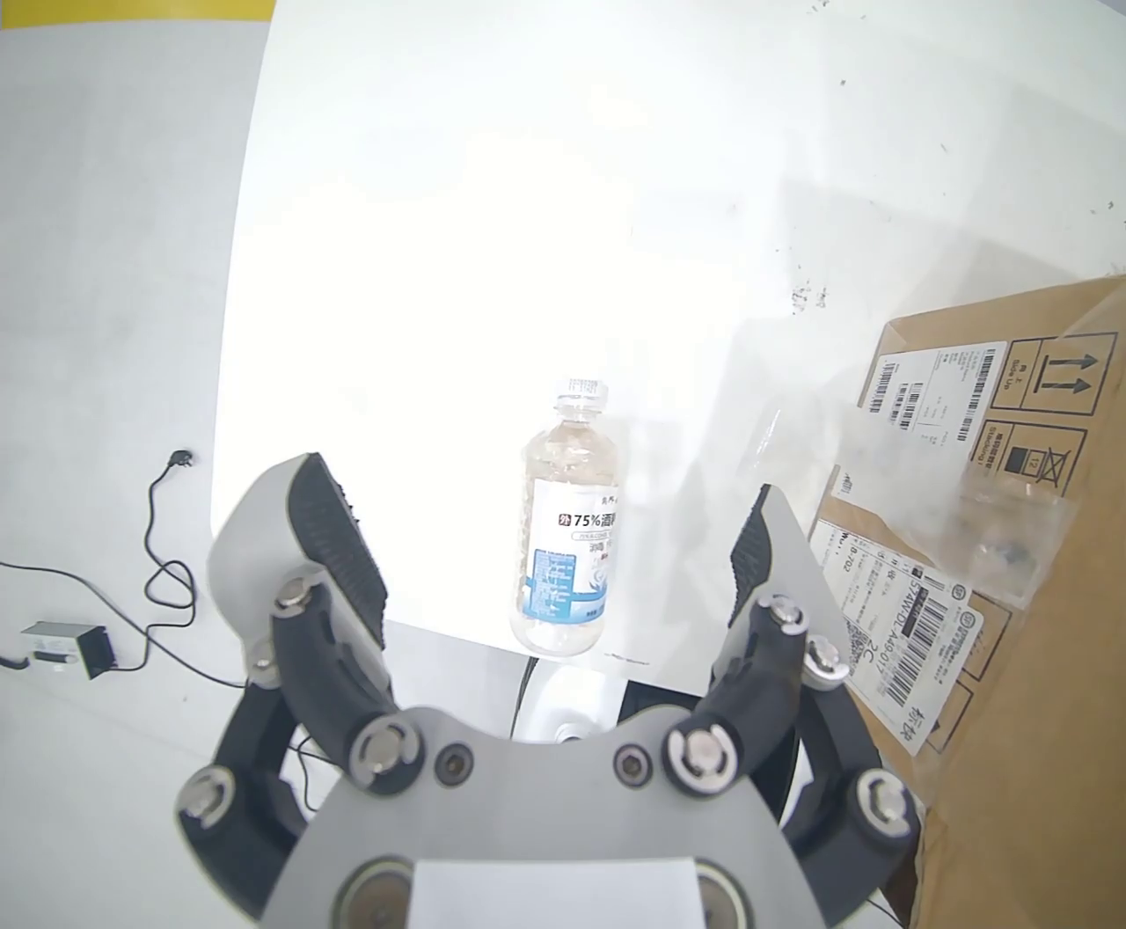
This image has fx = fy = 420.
Input: Please report the distance between the lens and the white cap. (in metres)
Output: 0.261 metres
Input: How much is the width of the bottle, in metres?
Output: 0.058 metres
Input: Let me know the length of the bottle. (in metres)
Output: 0.182 metres
